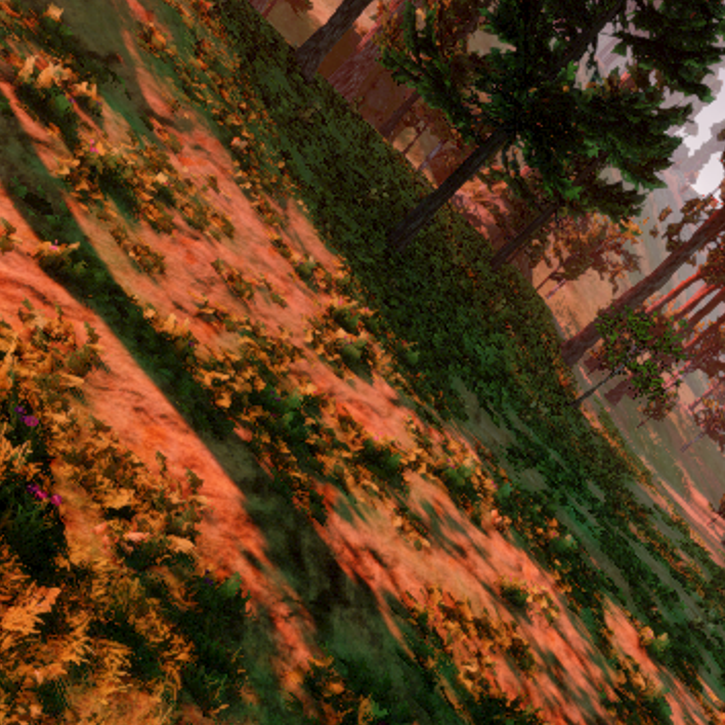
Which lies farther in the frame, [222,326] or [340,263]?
[340,263]

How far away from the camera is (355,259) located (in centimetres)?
1669

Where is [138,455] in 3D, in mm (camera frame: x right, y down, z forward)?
(-1785, 780, 5396)

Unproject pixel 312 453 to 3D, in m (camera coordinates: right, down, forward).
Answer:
(-0.61, 1.19, 8.30)

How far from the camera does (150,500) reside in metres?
4.82

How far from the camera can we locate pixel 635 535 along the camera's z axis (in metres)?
19.5

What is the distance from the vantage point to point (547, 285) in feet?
198

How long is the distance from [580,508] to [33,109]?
1424cm

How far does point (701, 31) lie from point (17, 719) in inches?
761

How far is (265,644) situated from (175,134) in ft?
35.5

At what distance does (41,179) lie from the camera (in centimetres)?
850

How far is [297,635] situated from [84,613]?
1938 mm

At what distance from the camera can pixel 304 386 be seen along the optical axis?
32.5 feet

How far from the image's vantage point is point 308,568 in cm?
599

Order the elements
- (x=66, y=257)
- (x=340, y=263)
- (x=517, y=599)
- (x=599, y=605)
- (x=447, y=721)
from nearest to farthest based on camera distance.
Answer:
(x=447, y=721), (x=66, y=257), (x=517, y=599), (x=599, y=605), (x=340, y=263)

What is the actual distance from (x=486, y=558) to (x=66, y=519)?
708cm

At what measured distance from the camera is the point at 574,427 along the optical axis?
26413 millimetres

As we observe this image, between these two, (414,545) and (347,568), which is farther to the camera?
(414,545)

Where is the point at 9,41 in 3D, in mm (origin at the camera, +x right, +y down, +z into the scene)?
(-4921, -4431, 10300)

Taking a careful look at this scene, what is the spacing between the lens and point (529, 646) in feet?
27.4

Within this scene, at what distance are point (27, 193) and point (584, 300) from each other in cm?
6173

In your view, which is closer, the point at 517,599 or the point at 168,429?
the point at 168,429

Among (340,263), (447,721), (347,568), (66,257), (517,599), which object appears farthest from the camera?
(340,263)
